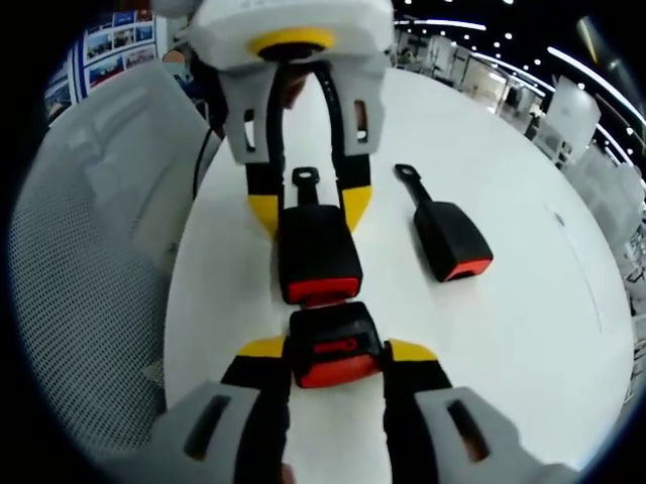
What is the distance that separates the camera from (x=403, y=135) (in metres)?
0.30

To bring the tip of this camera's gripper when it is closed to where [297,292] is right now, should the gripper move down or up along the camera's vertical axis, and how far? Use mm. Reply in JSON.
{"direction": "up", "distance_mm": 35}

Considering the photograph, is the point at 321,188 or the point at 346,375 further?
the point at 321,188

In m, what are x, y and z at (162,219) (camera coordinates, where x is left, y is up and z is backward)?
(0.177, 0.029, -0.174)

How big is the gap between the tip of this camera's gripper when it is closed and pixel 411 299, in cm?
6.4

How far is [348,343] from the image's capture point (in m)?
0.10

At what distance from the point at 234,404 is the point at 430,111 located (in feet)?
2.06

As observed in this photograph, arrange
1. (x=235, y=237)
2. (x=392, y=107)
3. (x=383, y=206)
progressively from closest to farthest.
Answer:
(x=235, y=237) < (x=383, y=206) < (x=392, y=107)

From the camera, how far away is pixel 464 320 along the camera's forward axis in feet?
0.45

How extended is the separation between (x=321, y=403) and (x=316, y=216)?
126 mm

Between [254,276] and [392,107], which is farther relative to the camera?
[392,107]

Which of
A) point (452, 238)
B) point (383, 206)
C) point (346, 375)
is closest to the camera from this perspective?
point (346, 375)

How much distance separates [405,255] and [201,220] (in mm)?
189

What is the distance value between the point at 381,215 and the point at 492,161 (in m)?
0.33

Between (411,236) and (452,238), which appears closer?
(452,238)

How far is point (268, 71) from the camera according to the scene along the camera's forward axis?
7.9 centimetres

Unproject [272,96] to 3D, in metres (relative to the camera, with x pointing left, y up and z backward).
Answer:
(0.032, 0.084, -0.094)

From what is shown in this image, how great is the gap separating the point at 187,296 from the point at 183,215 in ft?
0.40

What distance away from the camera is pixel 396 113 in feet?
1.23

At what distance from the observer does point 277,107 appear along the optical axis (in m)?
0.10

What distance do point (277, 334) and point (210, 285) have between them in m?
0.07

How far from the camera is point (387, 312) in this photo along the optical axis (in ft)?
0.46

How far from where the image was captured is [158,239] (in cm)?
16.6

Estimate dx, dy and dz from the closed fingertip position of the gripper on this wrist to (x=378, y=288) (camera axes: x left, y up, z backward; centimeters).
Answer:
(-3.1, 3.1, -2.4)

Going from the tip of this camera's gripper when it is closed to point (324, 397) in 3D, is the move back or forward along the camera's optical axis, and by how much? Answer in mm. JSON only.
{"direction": "back", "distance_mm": 20}

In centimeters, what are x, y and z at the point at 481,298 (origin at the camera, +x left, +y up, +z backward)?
(-13.1, -4.5, -14.6)

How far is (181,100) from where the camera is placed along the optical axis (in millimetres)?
186
